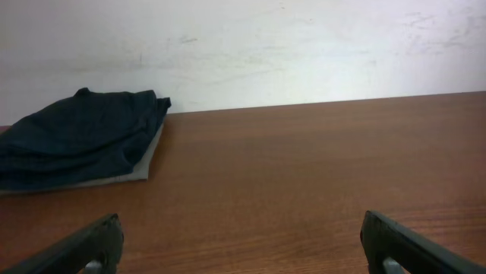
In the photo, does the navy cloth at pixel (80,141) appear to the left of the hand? Yes
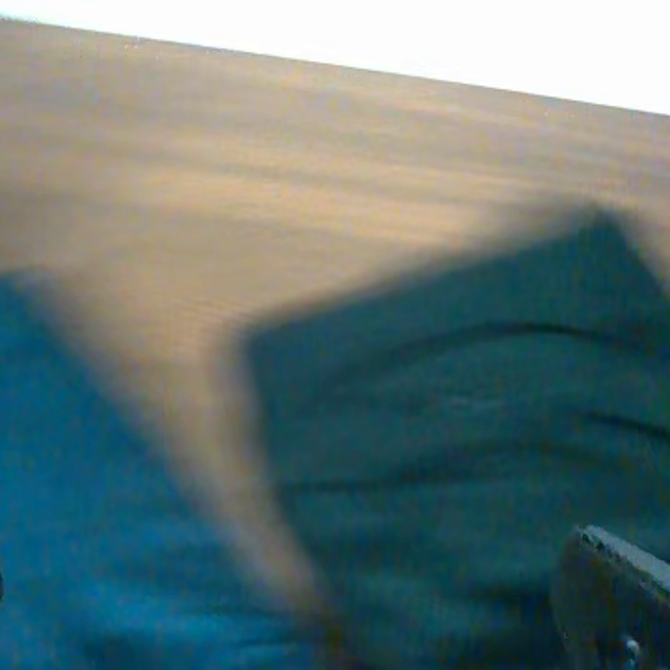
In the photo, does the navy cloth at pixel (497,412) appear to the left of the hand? No
